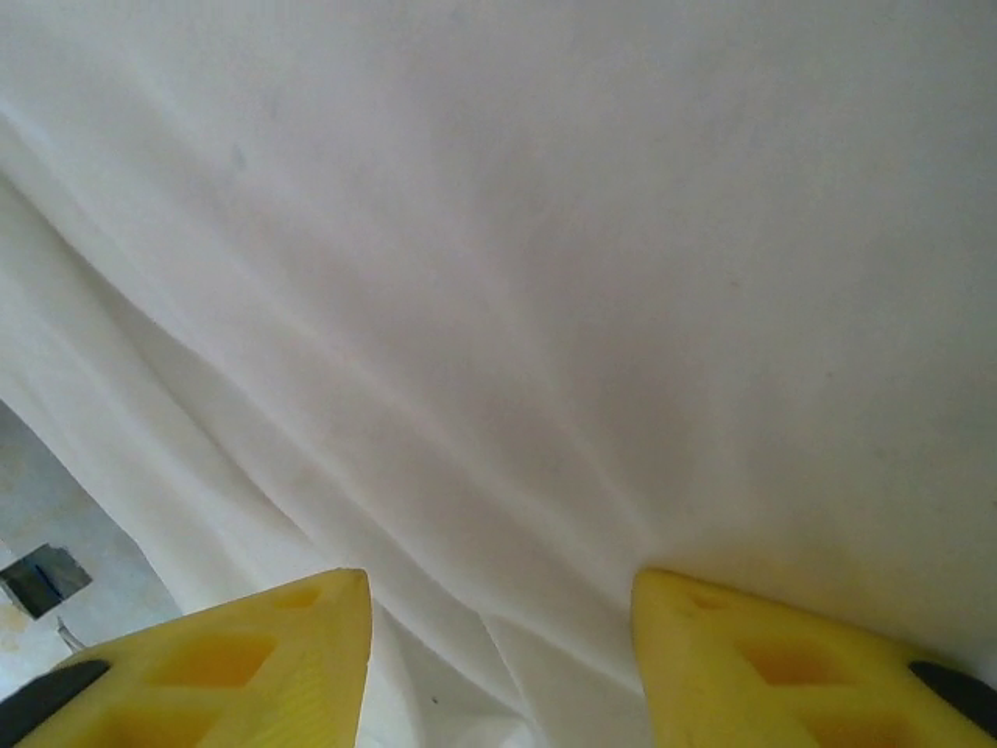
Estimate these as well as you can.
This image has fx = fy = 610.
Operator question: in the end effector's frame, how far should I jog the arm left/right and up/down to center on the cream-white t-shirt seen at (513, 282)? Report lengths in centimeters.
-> right 0.1cm; up 4.8cm
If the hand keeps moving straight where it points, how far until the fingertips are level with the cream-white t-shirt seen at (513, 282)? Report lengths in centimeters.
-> 0.8cm
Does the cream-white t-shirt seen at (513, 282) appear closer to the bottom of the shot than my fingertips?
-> no
